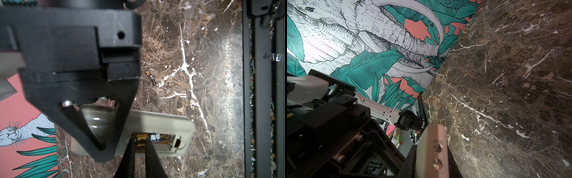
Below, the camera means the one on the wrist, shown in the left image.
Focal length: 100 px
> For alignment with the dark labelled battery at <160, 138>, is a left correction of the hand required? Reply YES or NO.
NO
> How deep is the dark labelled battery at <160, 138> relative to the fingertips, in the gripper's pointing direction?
0.5 in.
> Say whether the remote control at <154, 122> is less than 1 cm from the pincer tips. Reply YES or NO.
NO
